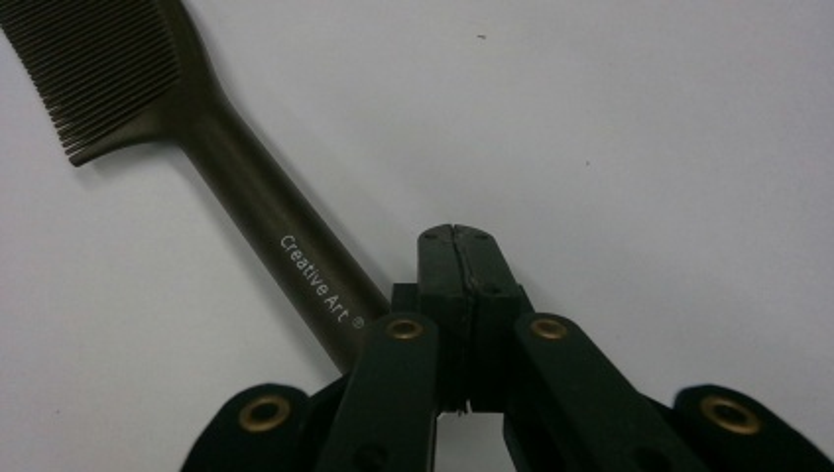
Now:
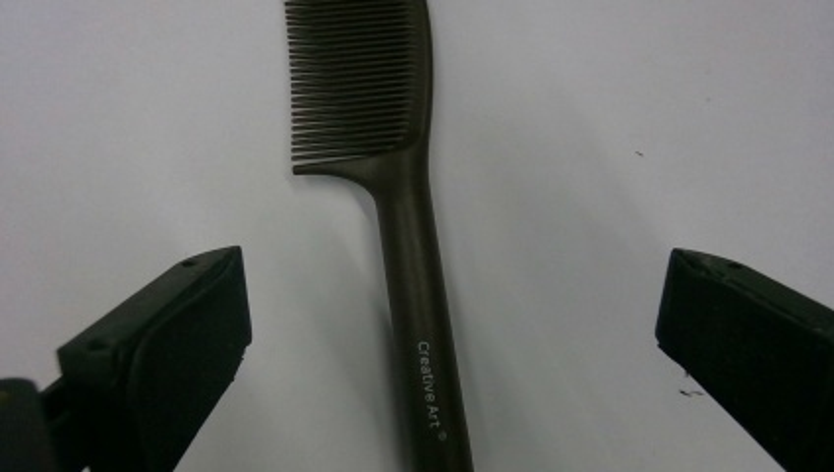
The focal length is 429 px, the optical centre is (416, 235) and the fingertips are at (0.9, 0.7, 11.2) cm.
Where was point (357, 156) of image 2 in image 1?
[131, 115]
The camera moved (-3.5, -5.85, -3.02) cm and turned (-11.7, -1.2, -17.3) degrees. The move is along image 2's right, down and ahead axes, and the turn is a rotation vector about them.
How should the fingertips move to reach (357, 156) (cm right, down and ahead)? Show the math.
Same point in image 1: (131, 115)
Lens distortion: small
Corrected for the turn = (131, 115) rotated by (11.7, 1.2, 17.3) degrees = (181, -72)
Disparity in y = -72 - 156 = -228 px
Pixels from centre = -72 - 235 = -307 px
Depth = (focal length * move down - pixels from centre * move ahead) / disparity = (429 * (-5.85) - (-307) * (-3.02)) / (-228) = (-2509.65 - 927.14) / (-228) = -3436.79 / (-228) = 15.1 cm
Right of the camera = (x - centre x) * depth / focal length = (357 - 416) * 15.1 / 429 = -2.1 cm
Down from the camera = (y - centre y) * depth / focal length = (156 - 235) * 15.1 / 429 = -2.8 cm
From the fingertips = (right, down, depth) - fingertips = (-2.1, -2.8, 15.1) - (0.9, 0.7, 11.2) = (-3.0, -3.5, 3.9) cm
Between the fingers? no
